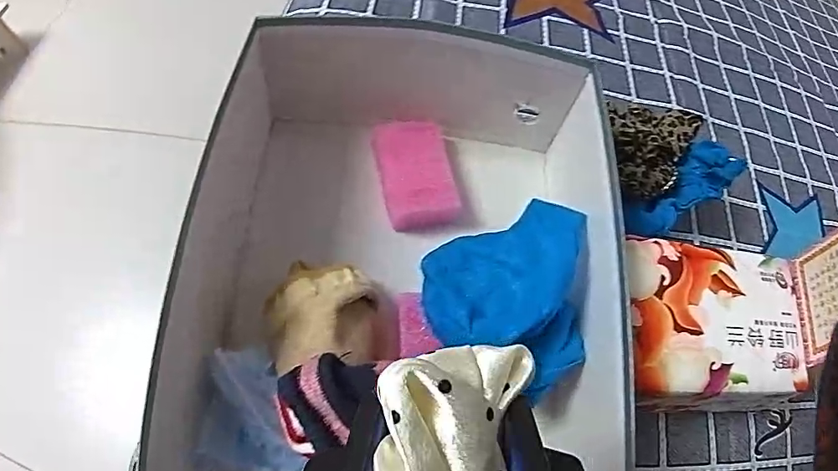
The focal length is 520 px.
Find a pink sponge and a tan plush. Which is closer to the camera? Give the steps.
Pink sponge: at (414, 173), depth: about 31.5 cm
Tan plush: at (322, 307), depth: about 24.9 cm
Compare the depths: 24.9 < 31.5
Closer: tan plush
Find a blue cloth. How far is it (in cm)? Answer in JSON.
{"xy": [506, 290], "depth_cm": 25.5}
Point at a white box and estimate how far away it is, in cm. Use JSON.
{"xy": [423, 39], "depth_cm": 27.3}
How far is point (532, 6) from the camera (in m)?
0.423
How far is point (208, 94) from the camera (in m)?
0.998
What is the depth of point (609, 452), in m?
0.214
